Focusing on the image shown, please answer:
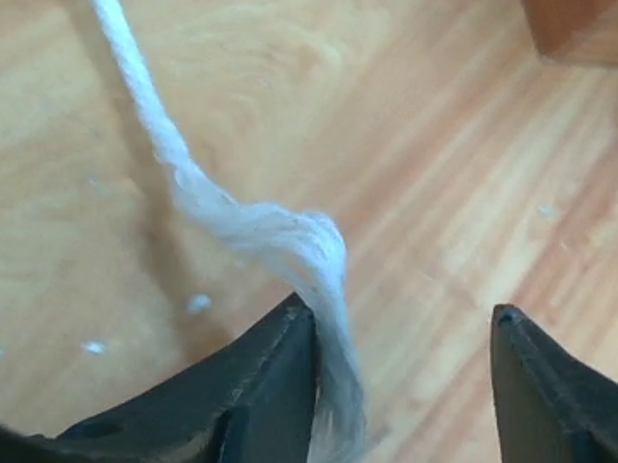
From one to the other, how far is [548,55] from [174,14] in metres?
0.14

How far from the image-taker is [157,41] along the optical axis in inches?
7.64

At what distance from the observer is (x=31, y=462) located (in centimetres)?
4.5

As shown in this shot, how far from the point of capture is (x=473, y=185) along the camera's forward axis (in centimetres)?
22.1

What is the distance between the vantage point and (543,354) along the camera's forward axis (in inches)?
4.11

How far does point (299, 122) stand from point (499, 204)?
7.4 centimetres

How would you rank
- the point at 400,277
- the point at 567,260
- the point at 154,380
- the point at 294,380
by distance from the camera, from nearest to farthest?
the point at 294,380
the point at 154,380
the point at 400,277
the point at 567,260

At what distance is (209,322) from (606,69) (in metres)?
0.20

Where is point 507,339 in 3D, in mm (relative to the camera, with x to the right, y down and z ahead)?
(37, 20, 121)

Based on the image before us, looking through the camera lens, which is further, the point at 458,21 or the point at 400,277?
the point at 458,21

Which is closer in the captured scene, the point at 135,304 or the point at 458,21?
the point at 135,304

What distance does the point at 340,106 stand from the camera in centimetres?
21.1

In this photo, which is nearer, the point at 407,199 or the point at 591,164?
the point at 407,199

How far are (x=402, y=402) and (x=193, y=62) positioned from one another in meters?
0.11

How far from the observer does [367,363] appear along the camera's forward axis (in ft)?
0.62

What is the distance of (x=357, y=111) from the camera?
213 mm

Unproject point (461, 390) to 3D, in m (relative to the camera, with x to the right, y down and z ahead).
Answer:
(0.046, 0.048, 0.196)

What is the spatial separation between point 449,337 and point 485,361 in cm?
1.5

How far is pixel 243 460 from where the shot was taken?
87 mm

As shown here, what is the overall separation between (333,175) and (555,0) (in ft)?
0.39

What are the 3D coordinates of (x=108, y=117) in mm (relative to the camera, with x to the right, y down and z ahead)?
(-52, -30, 183)

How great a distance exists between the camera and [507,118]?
0.24 metres

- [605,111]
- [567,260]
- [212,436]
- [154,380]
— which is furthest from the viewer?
[605,111]
